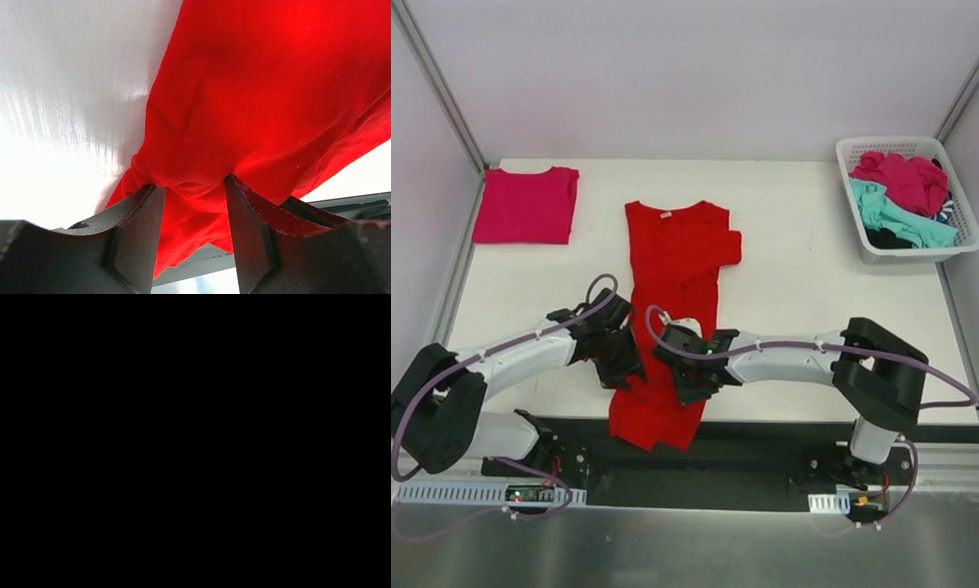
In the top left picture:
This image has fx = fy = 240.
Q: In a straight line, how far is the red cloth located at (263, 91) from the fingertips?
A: About 67 millimetres
